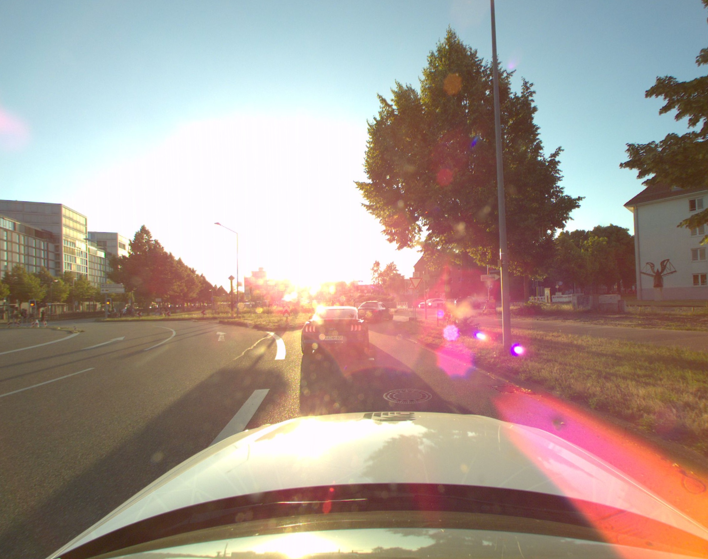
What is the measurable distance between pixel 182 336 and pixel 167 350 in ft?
16.7

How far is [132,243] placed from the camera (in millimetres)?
55591

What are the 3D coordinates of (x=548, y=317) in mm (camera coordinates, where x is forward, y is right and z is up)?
(17231, 11469, -2201)

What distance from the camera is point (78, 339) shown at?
15.7 metres

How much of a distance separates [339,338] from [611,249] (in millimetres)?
77416

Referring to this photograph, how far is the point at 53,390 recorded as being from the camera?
6151 millimetres

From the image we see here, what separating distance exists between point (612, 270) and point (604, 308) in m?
58.9

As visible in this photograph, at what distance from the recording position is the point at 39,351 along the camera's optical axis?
1178 centimetres

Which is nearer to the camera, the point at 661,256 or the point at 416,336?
the point at 416,336

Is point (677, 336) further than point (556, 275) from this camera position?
No

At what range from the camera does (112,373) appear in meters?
7.45

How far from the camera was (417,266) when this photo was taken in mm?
78001

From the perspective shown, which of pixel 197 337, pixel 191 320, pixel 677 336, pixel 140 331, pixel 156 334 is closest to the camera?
pixel 677 336

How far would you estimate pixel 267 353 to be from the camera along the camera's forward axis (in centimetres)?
961

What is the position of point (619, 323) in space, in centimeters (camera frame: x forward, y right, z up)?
(1248, 1163, -188)

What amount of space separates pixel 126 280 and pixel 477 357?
58.3m

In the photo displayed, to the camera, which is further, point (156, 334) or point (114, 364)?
point (156, 334)

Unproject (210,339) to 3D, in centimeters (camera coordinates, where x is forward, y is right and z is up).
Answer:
(1400, -605, -254)

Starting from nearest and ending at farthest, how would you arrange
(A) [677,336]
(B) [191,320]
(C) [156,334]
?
(A) [677,336]
(C) [156,334]
(B) [191,320]

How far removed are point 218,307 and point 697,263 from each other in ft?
217

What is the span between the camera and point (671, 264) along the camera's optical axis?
31.9m

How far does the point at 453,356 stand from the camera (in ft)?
25.7

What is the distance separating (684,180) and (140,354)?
515 inches
